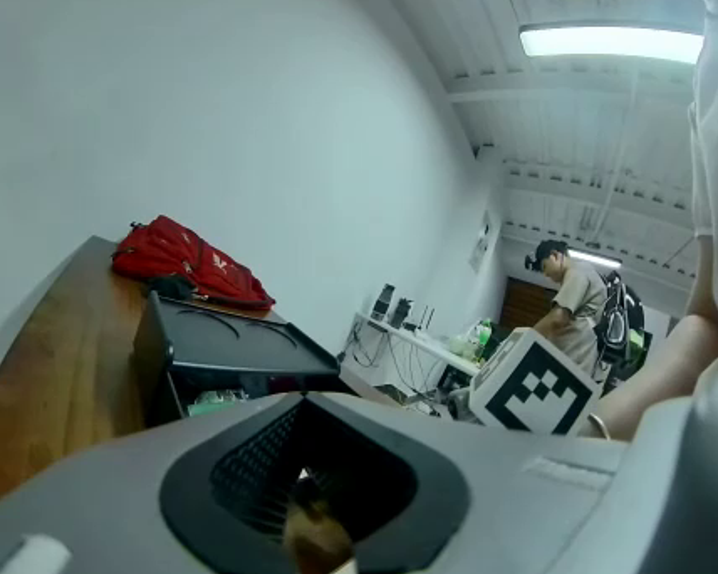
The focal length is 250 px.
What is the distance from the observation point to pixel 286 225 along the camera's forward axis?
1128mm

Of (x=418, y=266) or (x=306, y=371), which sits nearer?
(x=306, y=371)

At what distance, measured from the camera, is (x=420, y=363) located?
2.599 meters

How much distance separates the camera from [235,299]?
622 mm

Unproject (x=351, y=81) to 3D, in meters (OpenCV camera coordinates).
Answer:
(0.015, -1.096, 1.141)

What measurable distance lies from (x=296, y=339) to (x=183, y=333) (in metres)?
0.200

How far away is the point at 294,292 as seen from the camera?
1.297 m

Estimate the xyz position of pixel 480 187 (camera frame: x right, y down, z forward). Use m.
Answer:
(1.342, -1.043, 2.617)

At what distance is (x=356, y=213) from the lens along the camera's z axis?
1466 mm

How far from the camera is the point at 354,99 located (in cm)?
119.5

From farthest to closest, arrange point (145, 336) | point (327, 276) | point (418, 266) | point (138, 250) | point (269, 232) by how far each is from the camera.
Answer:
point (418, 266) > point (327, 276) > point (269, 232) > point (138, 250) > point (145, 336)

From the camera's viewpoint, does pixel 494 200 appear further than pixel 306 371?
Yes

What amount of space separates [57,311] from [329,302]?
136.7cm

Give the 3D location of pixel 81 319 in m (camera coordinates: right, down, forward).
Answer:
(-0.358, 0.050, 0.206)

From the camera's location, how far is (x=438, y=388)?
3470 mm

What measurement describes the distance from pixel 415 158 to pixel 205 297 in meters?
1.756

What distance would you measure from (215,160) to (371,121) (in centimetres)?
96.3

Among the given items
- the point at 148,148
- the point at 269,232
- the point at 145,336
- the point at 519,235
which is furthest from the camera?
the point at 519,235

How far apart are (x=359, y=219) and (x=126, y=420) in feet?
4.813

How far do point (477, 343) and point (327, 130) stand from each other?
4.945 feet

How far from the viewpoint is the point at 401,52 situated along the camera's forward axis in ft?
4.486

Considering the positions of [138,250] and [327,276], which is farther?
[327,276]

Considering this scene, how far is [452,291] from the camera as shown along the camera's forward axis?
2520 mm
